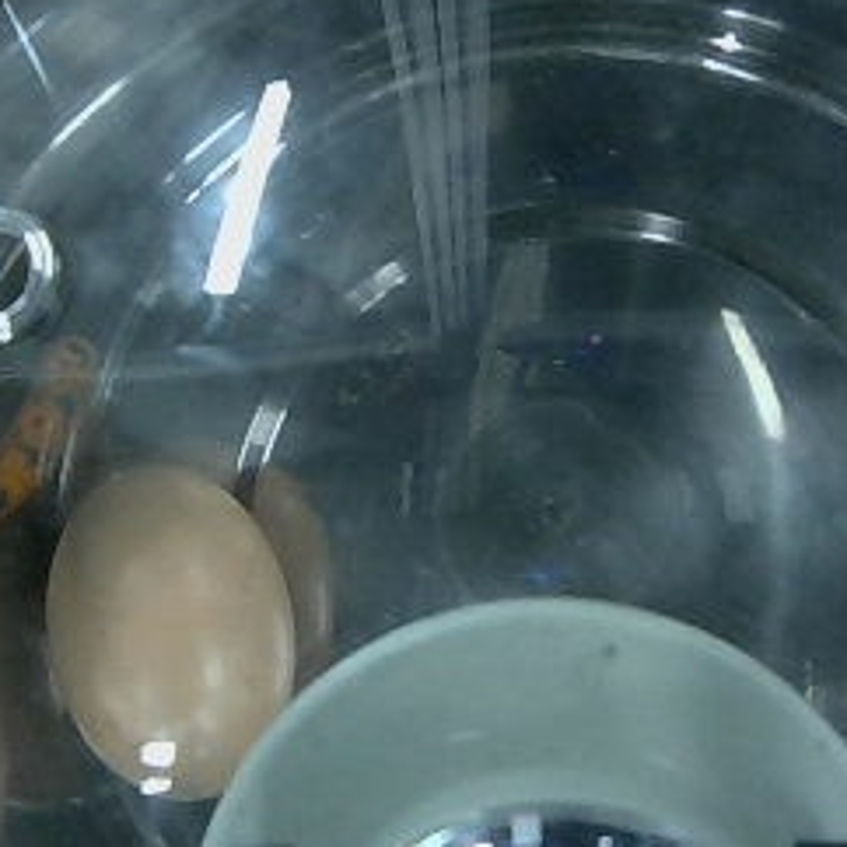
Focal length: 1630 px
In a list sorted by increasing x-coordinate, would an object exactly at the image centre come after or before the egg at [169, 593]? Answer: After
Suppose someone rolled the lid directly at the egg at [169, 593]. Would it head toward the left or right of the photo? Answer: Left
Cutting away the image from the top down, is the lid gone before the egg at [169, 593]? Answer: Yes
